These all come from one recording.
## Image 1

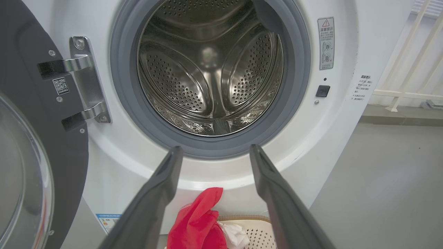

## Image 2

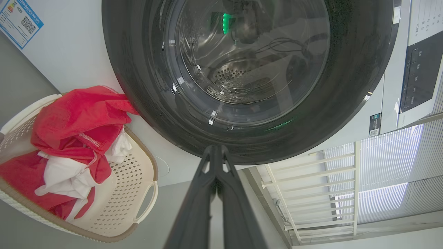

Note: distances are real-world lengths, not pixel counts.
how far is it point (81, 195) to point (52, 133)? 15.5 cm
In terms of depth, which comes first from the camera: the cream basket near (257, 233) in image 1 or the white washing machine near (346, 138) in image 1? the white washing machine
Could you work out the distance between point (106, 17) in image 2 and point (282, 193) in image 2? 202.6 cm
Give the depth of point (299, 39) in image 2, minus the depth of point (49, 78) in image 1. 12.6 cm
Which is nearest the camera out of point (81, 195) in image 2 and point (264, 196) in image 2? point (81, 195) in image 2
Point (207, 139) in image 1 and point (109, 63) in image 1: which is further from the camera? point (207, 139) in image 1
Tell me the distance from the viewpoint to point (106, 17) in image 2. 26.2 cm
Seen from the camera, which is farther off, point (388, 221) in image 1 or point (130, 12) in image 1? point (388, 221) in image 1
